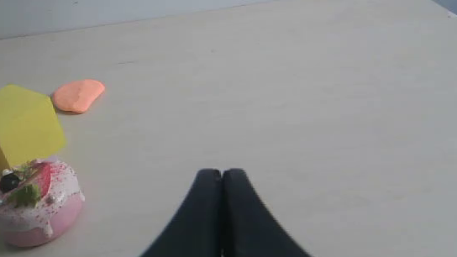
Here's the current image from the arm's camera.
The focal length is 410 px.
Input: Hey, is the yellow cube at (12, 124) within 440 mm of your fingertips right now?
Output: yes
